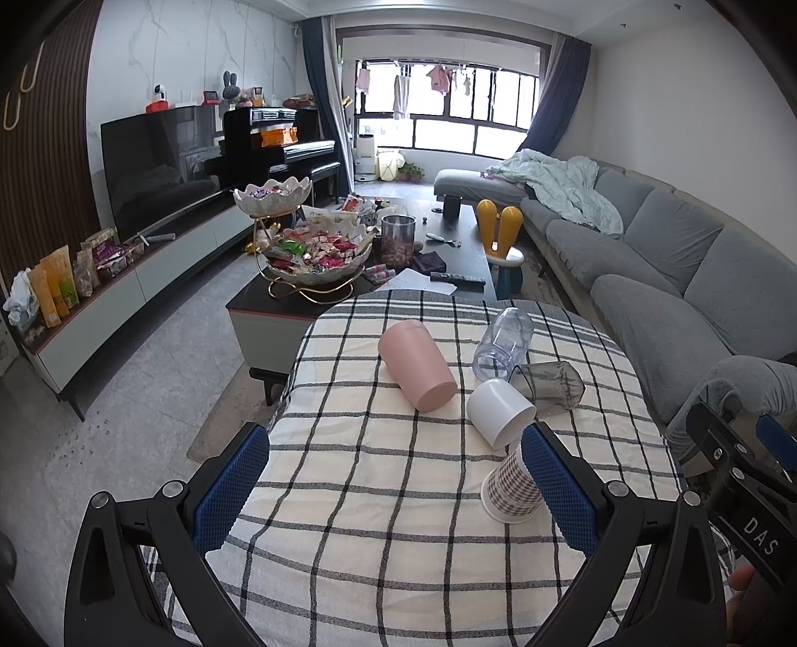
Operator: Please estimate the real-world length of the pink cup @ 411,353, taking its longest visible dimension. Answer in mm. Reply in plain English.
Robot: Measured end to end, the pink cup @ 411,353 is approximately 122 mm.
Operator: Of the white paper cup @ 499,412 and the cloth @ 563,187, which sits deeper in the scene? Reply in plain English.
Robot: Between the cloth @ 563,187 and the white paper cup @ 499,412, the one that lies farther from the camera is the cloth.
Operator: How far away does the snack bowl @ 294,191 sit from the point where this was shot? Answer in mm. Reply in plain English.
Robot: The distance between the lens and the snack bowl @ 294,191 is 593 mm.
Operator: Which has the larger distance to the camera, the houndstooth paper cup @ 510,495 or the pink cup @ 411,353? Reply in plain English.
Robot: Of the houndstooth paper cup @ 510,495 and the pink cup @ 411,353, the more remote from the camera is the pink cup.
